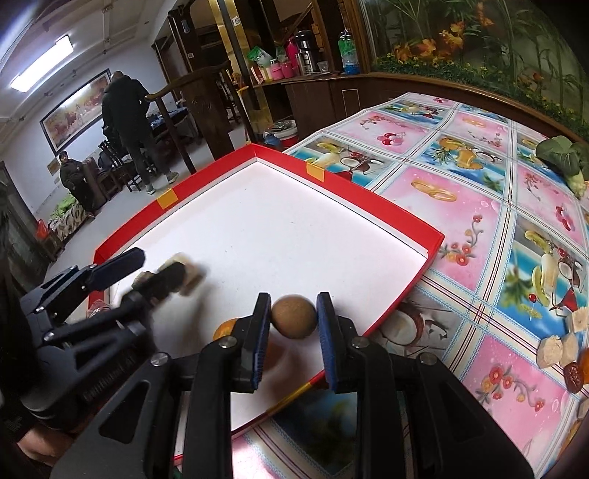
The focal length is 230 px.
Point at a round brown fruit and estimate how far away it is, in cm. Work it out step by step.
Location: (293, 311)
Endpoints: (293, 294), (293, 339)
Apparent span = 339 - 294 = 45 px
Physical span: about 2.2 cm
Depth = focal length * physical span / apparent span = 230 * 2.2 / 45 = 11.2 cm
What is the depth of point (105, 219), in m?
2.378
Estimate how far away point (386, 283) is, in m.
0.139
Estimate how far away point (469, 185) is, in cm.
19.0
